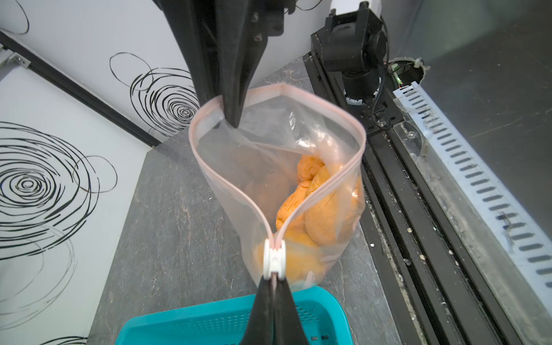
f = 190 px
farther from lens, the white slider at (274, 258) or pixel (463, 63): pixel (463, 63)
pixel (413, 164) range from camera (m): 0.30
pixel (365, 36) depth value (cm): 28
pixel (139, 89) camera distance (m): 0.67
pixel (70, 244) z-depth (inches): 21
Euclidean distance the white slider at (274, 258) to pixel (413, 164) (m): 0.31
